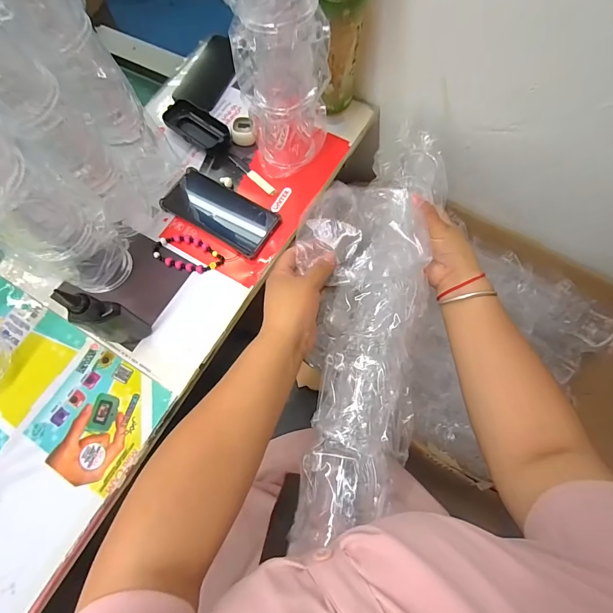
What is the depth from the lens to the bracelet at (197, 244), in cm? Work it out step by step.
Edge pixels: (155, 243), (223, 263)
Real size across the line of sight ≈ 9.8 cm
Size in the image = sqrt((223 - 155)^2 + (263 - 243)^2) = 71 px
Focal length ≈ 350 px
Depth = focal length * real size / size in the image = 350 * 9.8 / 71 = 48.3 cm
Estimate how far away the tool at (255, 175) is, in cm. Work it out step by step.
Edge pixels: (229, 154), (274, 194)
Real size across the line of sight ≈ 9.1 cm
Size in the image = sqrt((274 - 229)^2 + (194 - 154)^2) = 60 px
Depth = focal length * real size / size in the image = 350 * 9.1 / 60 = 53.1 cm
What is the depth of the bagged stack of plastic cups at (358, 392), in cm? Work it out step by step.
Edge pixels: (369, 185), (332, 541)
Real size across the line of sight ≈ 38.5 cm
Size in the image = sqrt((369 - 332)^2 + (541 - 185)^2) = 358 px
Depth = focal length * real size / size in the image = 350 * 38.5 / 358 = 37.6 cm
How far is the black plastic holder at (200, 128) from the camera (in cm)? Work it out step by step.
Edge pixels: (168, 106), (226, 147)
Real size across the line of sight ≈ 11.1 cm
Size in the image = sqrt((226 - 168)^2 + (147 - 106)^2) = 71 px
Depth = focal length * real size / size in the image = 350 * 11.1 / 71 = 54.7 cm
